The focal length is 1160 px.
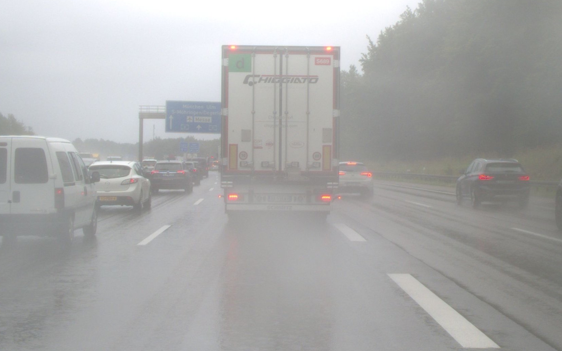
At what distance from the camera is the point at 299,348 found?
25077 millimetres

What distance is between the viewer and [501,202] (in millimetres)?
35856

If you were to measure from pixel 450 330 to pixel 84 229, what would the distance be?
9783 millimetres

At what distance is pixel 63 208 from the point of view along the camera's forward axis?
61.6 feet

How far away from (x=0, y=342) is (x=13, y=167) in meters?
2.79

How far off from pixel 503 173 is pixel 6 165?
20.8 metres

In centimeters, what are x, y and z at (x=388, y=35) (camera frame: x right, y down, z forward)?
(232, -300, 2499)

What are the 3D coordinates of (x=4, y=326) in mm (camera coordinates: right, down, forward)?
(-4437, 2415, 18649)

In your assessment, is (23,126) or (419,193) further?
(419,193)

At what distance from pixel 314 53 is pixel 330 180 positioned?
2.77 metres

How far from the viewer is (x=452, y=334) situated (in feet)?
32.9

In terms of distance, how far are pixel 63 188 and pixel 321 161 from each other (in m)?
7.80

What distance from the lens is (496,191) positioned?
36.0 m

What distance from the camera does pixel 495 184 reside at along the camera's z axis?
118ft

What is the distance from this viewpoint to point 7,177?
61.6 ft

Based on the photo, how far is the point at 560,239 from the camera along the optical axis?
22.3m

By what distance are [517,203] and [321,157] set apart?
42.6 feet

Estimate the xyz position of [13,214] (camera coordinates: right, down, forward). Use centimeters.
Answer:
(-433, 62, 1876)

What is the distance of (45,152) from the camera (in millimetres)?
18930
